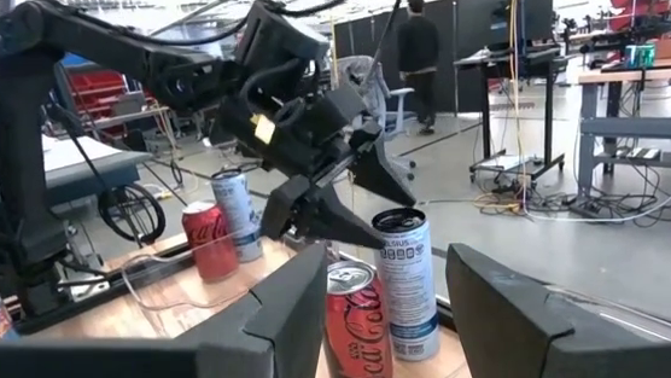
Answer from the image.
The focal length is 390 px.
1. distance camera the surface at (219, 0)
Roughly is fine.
about 468 centimeters
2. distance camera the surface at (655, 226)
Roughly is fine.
about 212 centimeters
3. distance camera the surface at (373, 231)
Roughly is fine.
about 35 centimeters
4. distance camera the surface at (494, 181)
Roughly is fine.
about 307 centimeters
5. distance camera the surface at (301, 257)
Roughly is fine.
about 9 centimeters
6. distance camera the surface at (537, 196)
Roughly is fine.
about 273 centimeters
